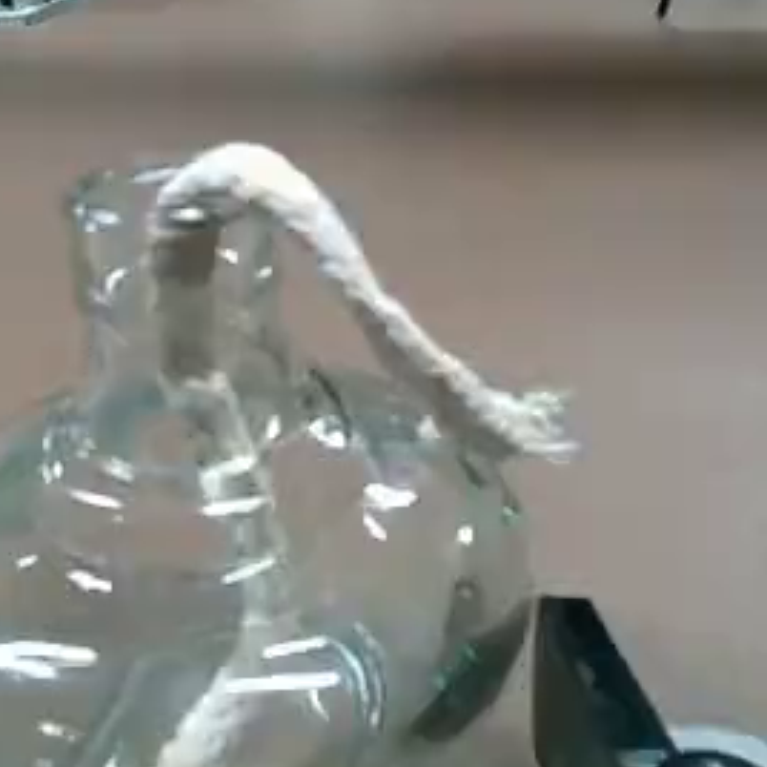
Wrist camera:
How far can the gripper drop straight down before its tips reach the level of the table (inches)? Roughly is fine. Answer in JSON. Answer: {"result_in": 1}
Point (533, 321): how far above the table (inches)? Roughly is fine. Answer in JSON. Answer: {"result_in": 0}
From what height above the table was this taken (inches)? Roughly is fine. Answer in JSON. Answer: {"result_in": 5}
